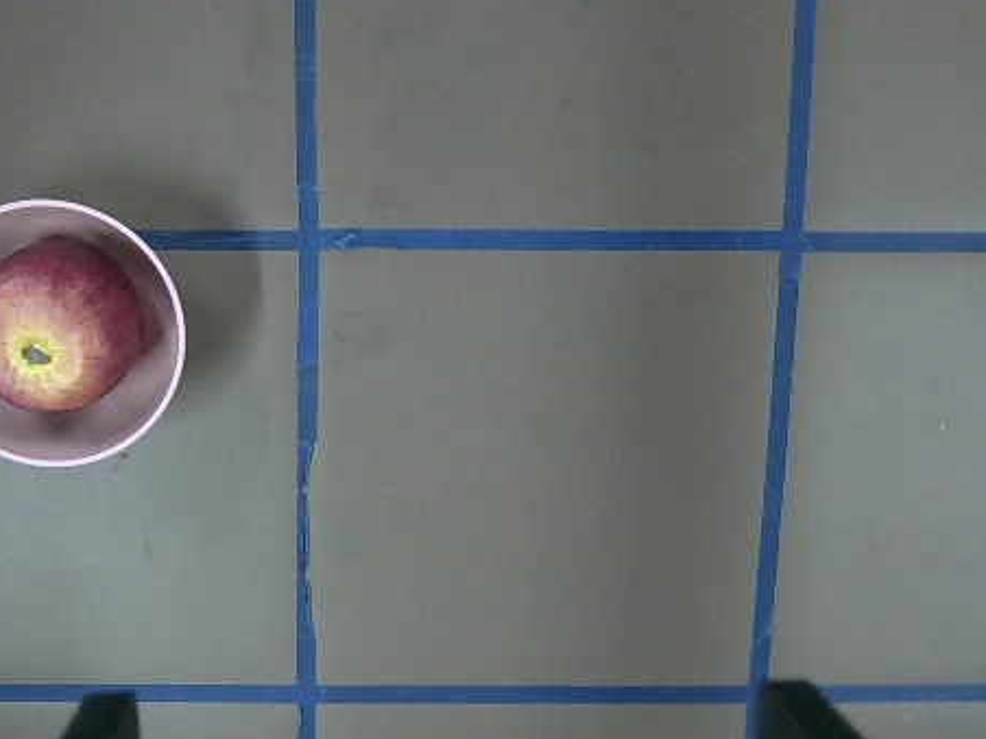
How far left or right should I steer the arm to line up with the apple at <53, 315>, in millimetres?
Estimate: 152 mm to the left.

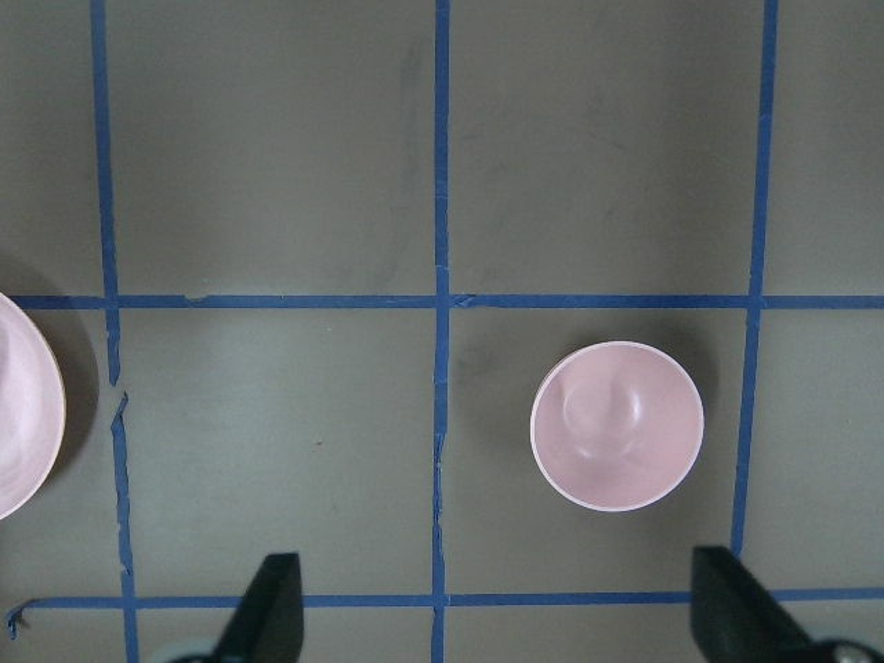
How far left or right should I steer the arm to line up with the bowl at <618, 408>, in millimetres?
Estimate: 118 mm to the right.

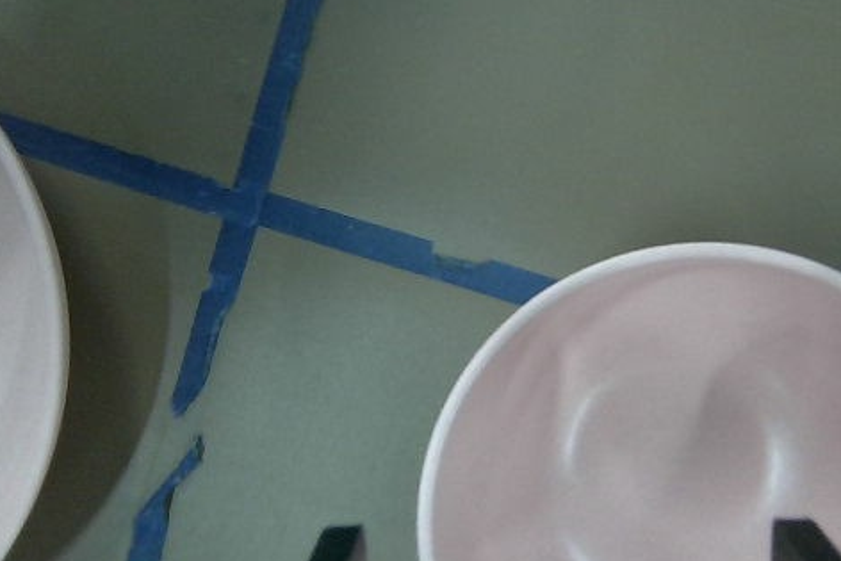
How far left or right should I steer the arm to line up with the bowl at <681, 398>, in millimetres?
Estimate: 36 mm to the right.

